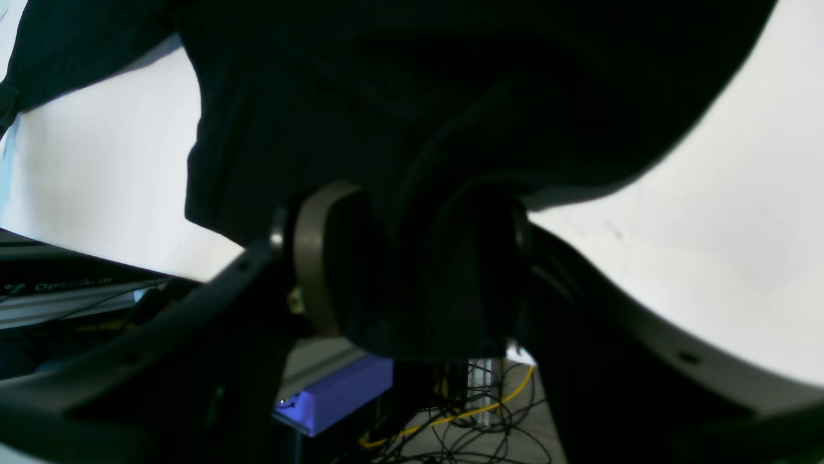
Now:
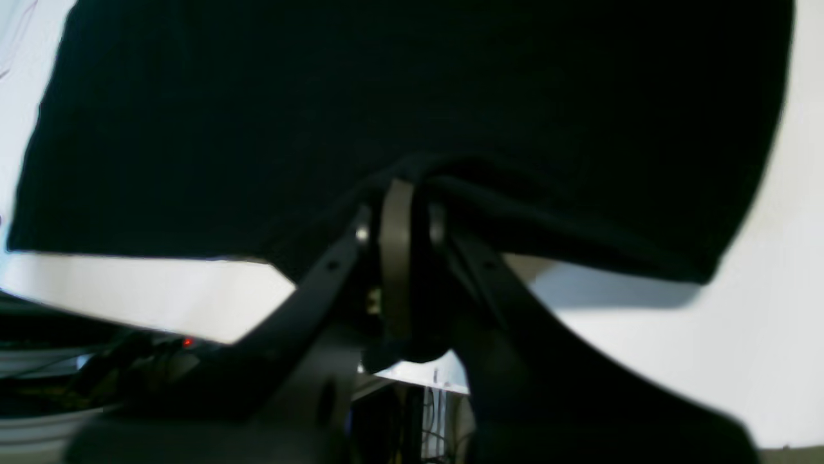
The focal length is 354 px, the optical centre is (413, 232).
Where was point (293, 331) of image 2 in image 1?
on the gripper
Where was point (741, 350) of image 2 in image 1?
out of view
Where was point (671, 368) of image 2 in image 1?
out of view
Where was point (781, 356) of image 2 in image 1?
out of view
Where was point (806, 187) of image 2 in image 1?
out of view
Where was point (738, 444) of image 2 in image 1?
on the gripper
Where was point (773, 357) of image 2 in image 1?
out of view
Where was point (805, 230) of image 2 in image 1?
out of view
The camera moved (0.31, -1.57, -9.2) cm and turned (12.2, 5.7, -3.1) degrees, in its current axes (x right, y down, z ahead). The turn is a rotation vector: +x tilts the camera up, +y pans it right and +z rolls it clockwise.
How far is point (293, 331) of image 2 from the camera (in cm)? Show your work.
In image 1: it moves with the camera, so can't triangulate
Depth by eye ≈ 6.2 cm
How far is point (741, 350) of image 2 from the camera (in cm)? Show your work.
In image 1: out of view, so can't triangulate
Depth by eye ≈ 15.5 cm
